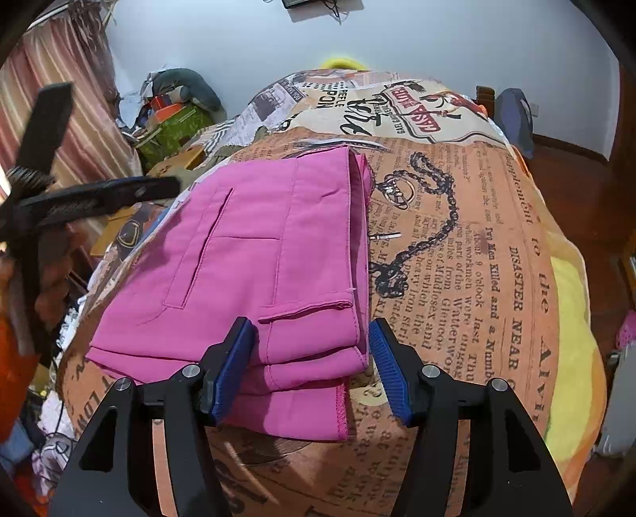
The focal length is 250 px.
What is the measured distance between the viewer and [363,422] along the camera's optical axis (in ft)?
0.317

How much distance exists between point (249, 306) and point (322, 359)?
48mm

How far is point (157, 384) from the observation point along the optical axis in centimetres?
6.8

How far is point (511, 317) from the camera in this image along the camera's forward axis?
0.127 metres

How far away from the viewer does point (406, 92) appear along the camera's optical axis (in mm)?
417

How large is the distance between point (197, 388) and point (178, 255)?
0.403 ft

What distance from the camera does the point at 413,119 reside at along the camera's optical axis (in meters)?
0.351

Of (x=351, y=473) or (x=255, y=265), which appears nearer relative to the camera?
(x=351, y=473)

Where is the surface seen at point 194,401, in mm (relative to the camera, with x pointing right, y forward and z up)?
(-37, 63, -43)

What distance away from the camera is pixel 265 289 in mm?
132

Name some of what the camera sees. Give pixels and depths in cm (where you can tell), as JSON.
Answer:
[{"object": "newspaper-print bedspread", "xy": [457, 246], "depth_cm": 18.1}, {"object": "pink pants", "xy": [254, 254], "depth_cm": 14.9}, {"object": "yellow blanket", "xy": [572, 338]}]

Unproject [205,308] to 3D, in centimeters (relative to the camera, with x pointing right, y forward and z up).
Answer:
(-6.0, 13.1, -2.6)

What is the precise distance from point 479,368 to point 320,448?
102 millimetres

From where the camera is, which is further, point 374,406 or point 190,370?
point 374,406

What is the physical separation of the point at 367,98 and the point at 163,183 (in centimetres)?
52.9

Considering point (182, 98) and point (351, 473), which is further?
point (182, 98)

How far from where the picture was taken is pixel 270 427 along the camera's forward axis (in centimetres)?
9.1

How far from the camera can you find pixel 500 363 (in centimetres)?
11.1
